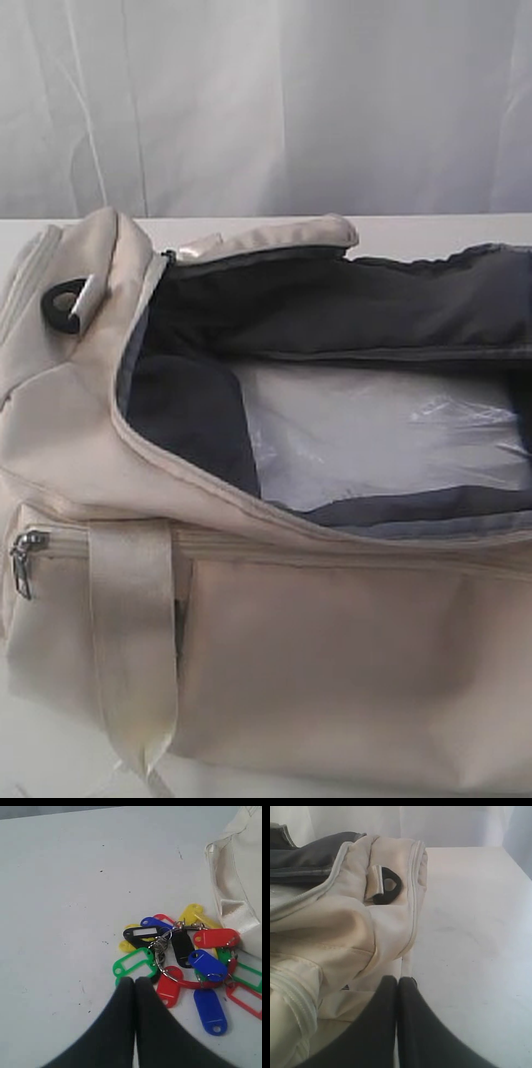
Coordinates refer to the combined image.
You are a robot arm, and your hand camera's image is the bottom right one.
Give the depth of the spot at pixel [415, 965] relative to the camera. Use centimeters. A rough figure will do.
35
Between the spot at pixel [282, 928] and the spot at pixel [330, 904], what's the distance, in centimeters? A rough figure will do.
4
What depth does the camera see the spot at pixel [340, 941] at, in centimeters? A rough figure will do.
19
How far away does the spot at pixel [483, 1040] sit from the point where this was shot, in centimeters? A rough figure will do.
27
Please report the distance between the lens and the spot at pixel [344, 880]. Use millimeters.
245
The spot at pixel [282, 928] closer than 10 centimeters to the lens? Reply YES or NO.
NO
